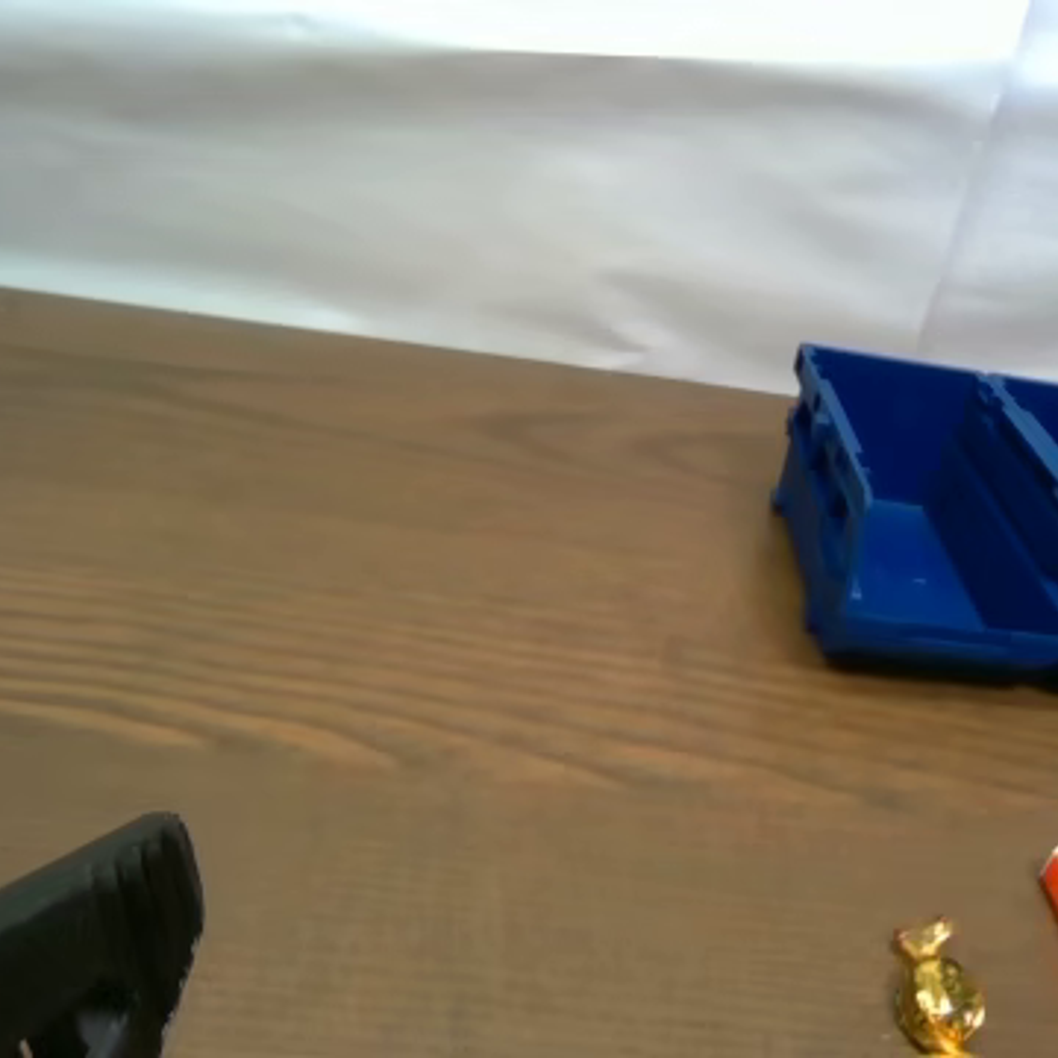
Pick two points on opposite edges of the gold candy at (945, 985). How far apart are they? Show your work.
Physical span ≈ 2.2 cm
Edge pixels: (897, 985), (977, 985)
Apparent span = 977 - 897 = 80 px
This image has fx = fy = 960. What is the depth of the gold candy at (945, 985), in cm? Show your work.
Distance = focal length · physical span / apparent span = 960 · 2.2 / 80 = 26.4 cm
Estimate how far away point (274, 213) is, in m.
0.552
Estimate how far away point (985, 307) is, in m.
0.580
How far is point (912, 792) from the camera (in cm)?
34.0
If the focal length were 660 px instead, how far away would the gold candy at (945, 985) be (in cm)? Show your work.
Distance = focal length · physical span / apparent span = 660 · 2.2 / 80 = 18.2 cm
